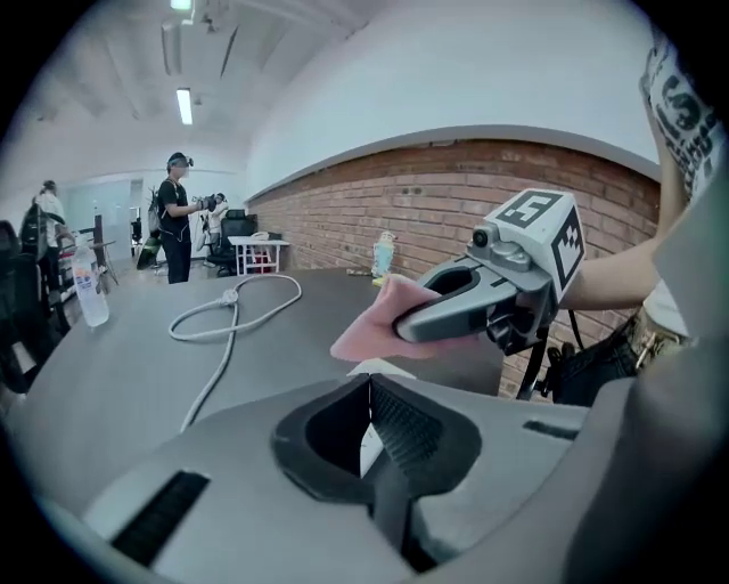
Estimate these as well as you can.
hey which is further back, the strip at (383,366) or the surface at (236,211)
Format: JSON Answer: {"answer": "surface at (236,211)"}
Is the surface at (422,245) nearer to the camera than the surface at (248,220), or the other way round? Format: JSON Answer: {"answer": "surface at (422,245)"}
What depth does the camera see the surface at (256,225) at (m)? Format: JSON Answer: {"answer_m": 2.94}
camera distance: the surface at (369,203) less than the surface at (308,226)? Format: JSON Answer: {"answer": true}
What's the camera depth reading for the surface at (248,229) (m)? Format: JSON Answer: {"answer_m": 2.62}
Could you work out the distance between the strip at (383,366) and the surface at (308,226) (m)? Format: JSON Answer: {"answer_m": 1.56}
